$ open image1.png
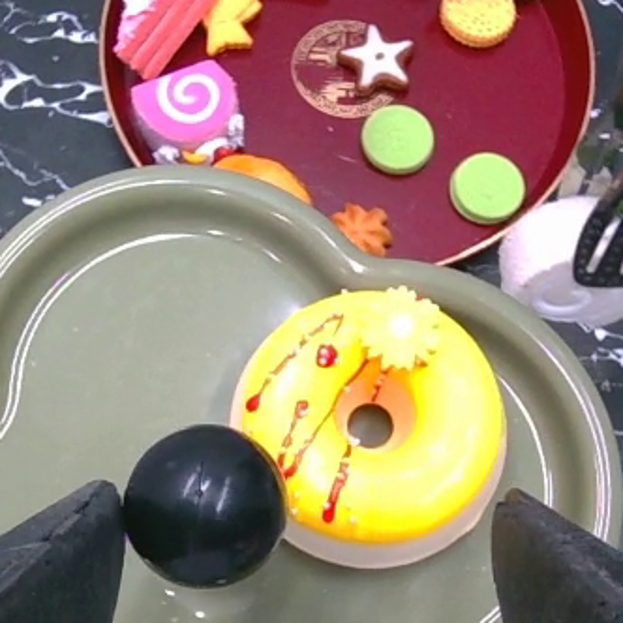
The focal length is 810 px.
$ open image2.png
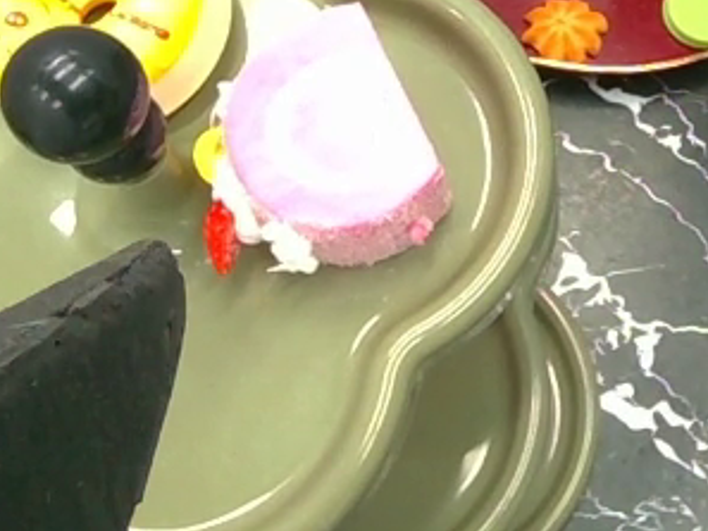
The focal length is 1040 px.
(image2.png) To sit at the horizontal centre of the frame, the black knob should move right.
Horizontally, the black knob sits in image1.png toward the left.
